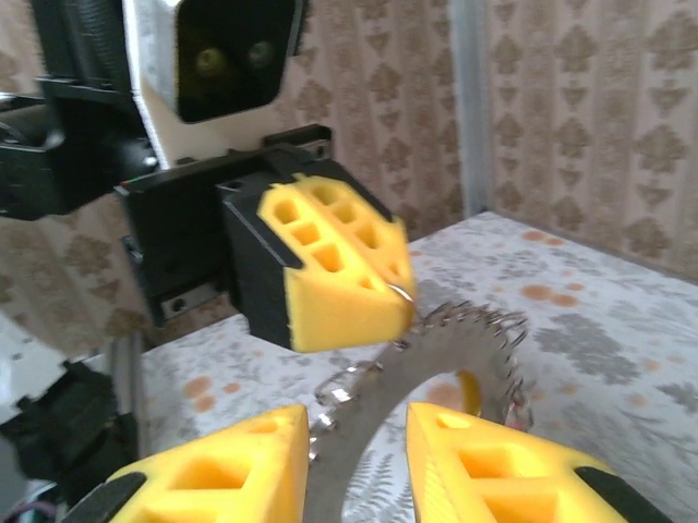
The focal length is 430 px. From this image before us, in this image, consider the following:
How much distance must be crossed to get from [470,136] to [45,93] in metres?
0.806

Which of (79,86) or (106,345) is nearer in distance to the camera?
(79,86)

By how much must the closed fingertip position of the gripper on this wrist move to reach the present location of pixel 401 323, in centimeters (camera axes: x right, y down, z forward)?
(1.4, -1.6, 4.0)

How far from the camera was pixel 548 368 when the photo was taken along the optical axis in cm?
48.7

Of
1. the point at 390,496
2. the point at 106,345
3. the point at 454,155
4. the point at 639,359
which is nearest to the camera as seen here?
the point at 390,496

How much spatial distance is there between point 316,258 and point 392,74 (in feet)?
2.395

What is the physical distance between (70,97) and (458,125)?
0.793 m

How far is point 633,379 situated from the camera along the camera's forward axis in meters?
0.451

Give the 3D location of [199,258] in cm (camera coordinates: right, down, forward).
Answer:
(-5.9, -0.1, 16.5)

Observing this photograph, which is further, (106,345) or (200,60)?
(106,345)

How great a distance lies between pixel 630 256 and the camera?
0.670 meters

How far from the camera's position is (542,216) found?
0.822m

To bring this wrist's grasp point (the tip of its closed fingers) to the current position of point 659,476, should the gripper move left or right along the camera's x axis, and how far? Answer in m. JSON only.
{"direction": "right", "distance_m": 0.261}

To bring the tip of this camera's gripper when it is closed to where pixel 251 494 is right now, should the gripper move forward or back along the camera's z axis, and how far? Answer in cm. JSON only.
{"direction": "back", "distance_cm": 3.5}

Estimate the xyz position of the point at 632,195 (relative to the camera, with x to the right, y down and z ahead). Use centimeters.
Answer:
(42.7, -10.0, 64.3)

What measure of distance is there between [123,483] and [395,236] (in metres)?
0.109

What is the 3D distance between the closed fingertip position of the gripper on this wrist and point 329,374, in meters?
0.473

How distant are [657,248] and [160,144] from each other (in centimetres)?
71.8

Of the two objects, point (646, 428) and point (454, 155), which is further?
point (454, 155)

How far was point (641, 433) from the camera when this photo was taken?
397mm

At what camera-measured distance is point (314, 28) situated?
69.0 centimetres

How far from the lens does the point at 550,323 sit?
1.823ft

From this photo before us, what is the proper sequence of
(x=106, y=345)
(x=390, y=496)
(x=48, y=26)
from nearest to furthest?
1. (x=48, y=26)
2. (x=390, y=496)
3. (x=106, y=345)

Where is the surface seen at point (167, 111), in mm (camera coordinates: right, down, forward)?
(-66, -53, 150)

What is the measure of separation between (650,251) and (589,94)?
25.9cm

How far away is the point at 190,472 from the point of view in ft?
0.218

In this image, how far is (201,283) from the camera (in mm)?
176
